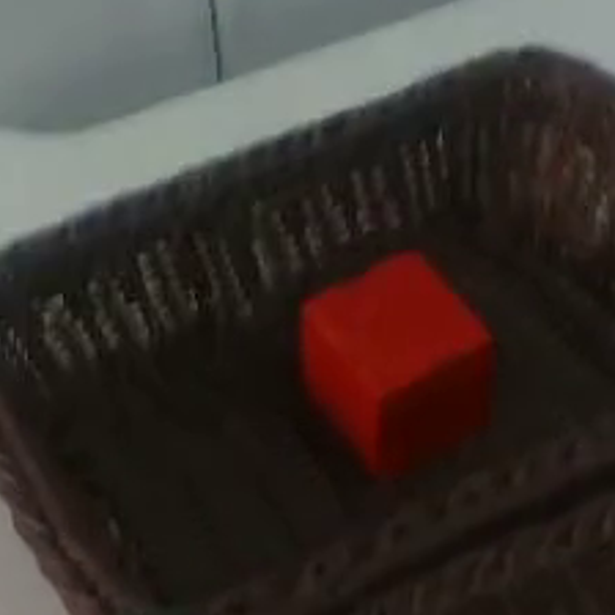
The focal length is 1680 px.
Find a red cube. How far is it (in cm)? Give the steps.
Pixel: (393, 350)
Edge pixels: (358, 279), (443, 451)
Size in pixels = √((443 - 358)² + (451 - 279)²) = 192 px
Real size ≈ 6.8 cm
Distance = focal length × real size / size in pixels = 1680 × 6.8 / 192 = 59.5 cm
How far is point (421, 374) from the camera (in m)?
0.568
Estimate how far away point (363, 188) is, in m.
0.671
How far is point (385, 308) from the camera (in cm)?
58.9
